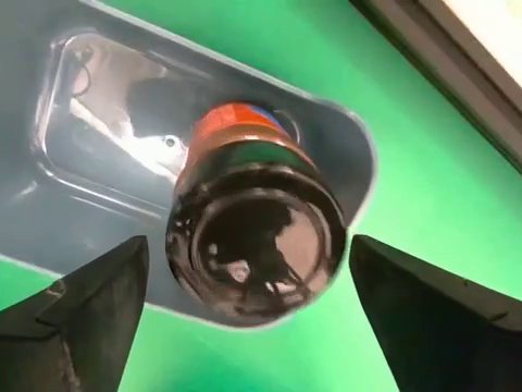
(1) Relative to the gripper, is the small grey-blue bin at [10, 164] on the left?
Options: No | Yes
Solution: Yes
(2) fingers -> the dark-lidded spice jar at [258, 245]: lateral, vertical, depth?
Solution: Left 0.1 inches / up 0.6 inches / back 0.9 inches.
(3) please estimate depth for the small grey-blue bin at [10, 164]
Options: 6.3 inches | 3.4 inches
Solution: 6.3 inches
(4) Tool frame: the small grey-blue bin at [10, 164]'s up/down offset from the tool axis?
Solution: Up 0.5 inches.
